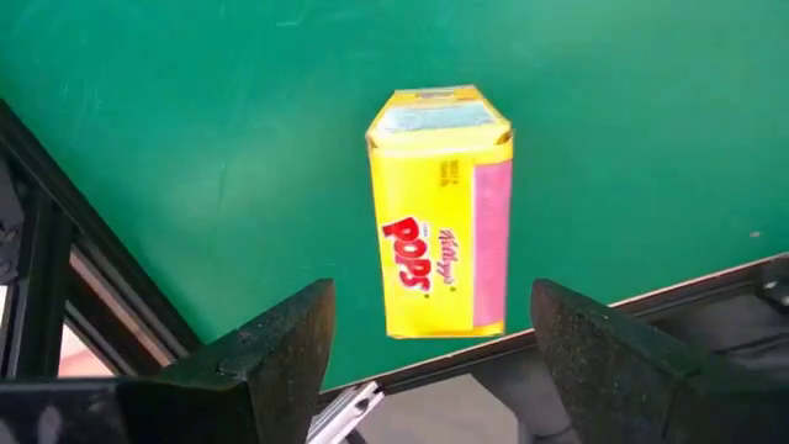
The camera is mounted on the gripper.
Compute the displacement from the fingertips to the yellow box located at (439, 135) in the end-effector frame. Answer: About 0.001 metres right, 0.042 metres up and 0.012 metres forward.
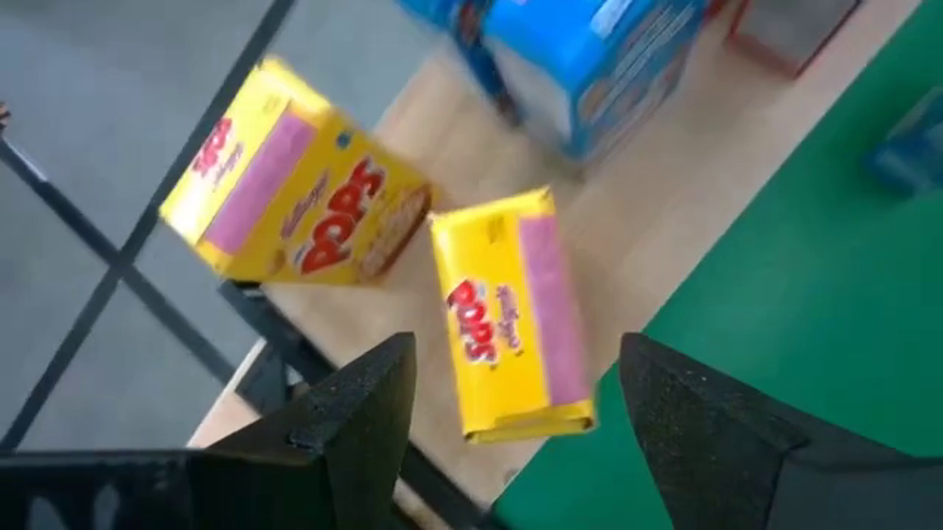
Compute the displacement from the fingertips to the yellow box located at (296, 205) in the end-effector frame. Answer: About 0.078 metres left, 0.017 metres up and 0.080 metres forward.
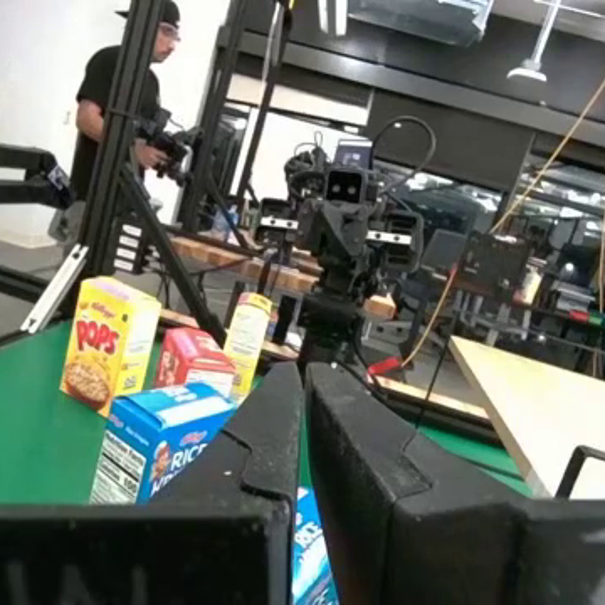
Compute the displacement from the fingertips to the blue cereal box located at (165, 420) in the end-effector frame. Answer: About 0.062 metres left, 0.112 metres down and 0.165 metres forward.
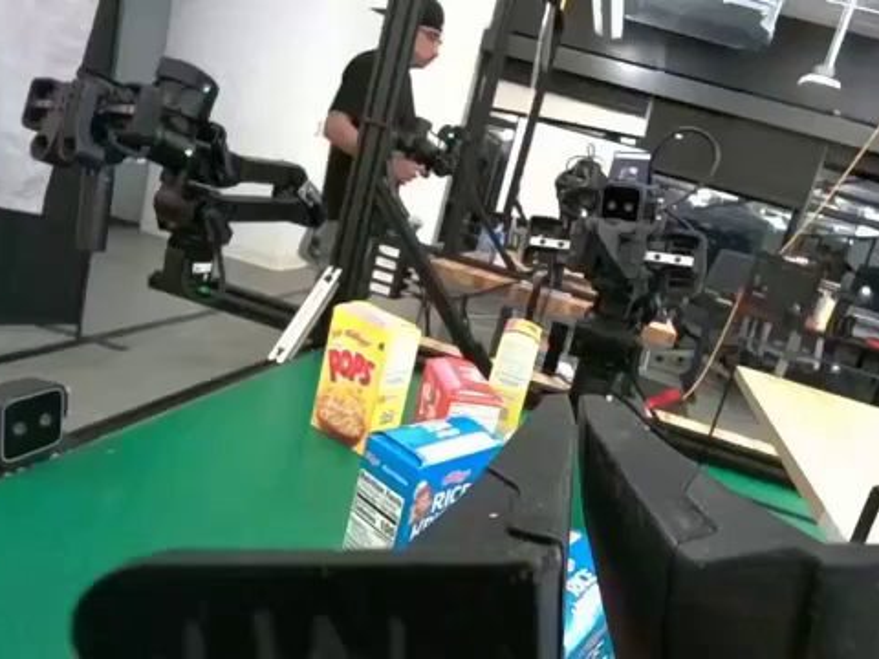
Compute the displacement from the fingertips to the blue cereal box located at (425, 458) in the end-effector frame. Answer: About 0.062 metres left, 0.112 metres down and 0.165 metres forward.
